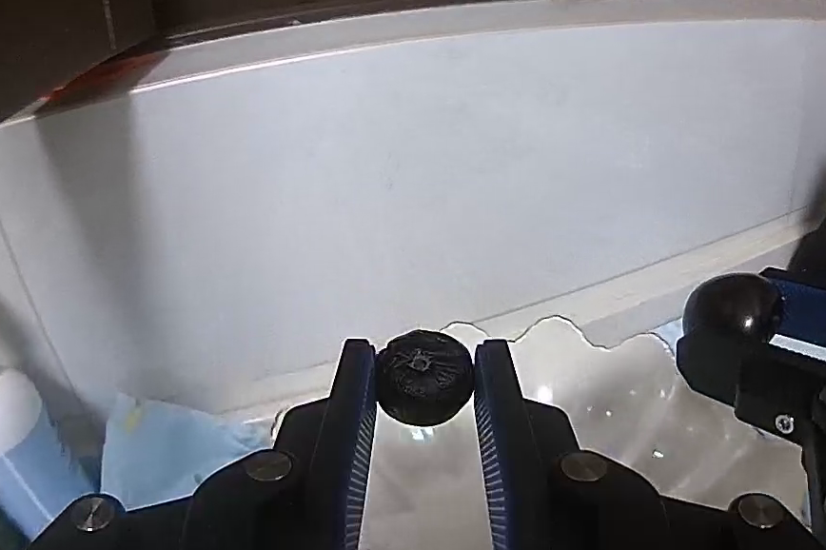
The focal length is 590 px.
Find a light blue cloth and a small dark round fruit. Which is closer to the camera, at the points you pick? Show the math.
Light blue cloth: pixel (164, 451), depth ≈ 30.1 cm
Small dark round fruit: pixel (422, 383), depth ≈ 11.4 cm
Comparison: 11.4 < 30.1
Closer to the camera: small dark round fruit
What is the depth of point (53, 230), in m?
0.259
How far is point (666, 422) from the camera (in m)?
0.308
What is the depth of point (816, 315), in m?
0.132
